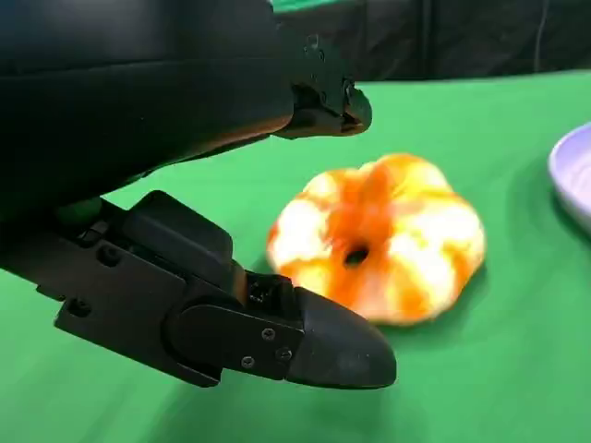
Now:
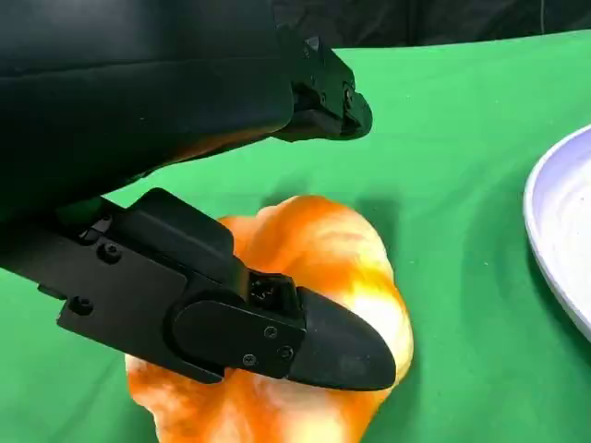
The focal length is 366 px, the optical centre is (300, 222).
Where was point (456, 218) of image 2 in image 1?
[495, 188]
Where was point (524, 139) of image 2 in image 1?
[539, 141]
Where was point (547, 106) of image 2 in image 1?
[554, 121]
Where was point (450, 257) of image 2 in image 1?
[495, 210]
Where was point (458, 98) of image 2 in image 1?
[481, 116]
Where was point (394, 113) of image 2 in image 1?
[430, 126]
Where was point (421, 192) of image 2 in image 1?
[464, 174]
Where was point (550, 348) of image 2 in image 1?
[577, 254]
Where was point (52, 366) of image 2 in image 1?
hidden
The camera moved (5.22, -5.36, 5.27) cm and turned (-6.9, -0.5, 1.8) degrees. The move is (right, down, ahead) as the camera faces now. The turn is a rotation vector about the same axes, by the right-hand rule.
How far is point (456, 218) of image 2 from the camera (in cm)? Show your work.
Match in image 1: (495, 188)
Lens distortion: small
Corrected for the turn = (495, 188) rotated by (6.9, 0.5, -1.8) degrees = (501, 136)
Parallax in y = 136 - 218 = -82 px
Pixels from centre = 136 - 222 = -86 px
Depth = (focal length · move down - pixels from centre · move ahead) / parallax = (366 · (-5.36) - (-86) · 5.27) / (-82) = (-1961.76 - (-453.22)) / (-82) = -1508.54 / (-82) = 18.4 cm
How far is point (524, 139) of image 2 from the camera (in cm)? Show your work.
Match in image 1: (539, 141)
Lens distortion: small
Corrected for the turn = (539, 141) rotated by (6.9, 0.5, -1.8) degrees = (549, 85)
Parallax in y = 85 - 139 = -54 px
Pixels from centre = 85 - 222 = -137 px
Depth = (focal length · move down - pixels from centre · move ahead) / parallax = (366 · (-5.36) - (-137) · 5.27) / (-54) = (-1961.76 - (-721.99)) / (-54) = -1239.77 / (-54) = 23.0 cm
